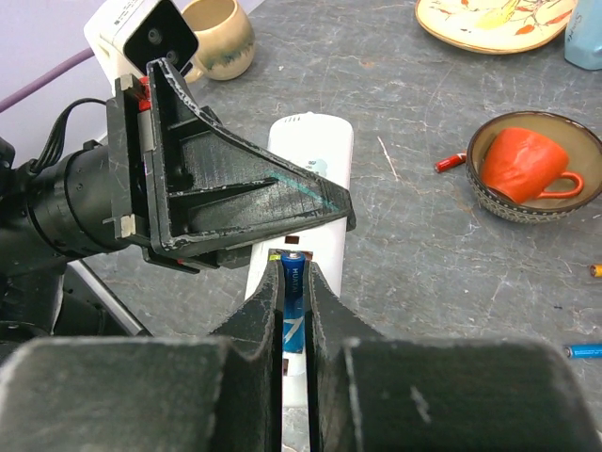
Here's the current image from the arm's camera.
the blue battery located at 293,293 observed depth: 15 centimetres
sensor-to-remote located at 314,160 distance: 18 centimetres
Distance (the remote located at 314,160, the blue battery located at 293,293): 7 centimetres
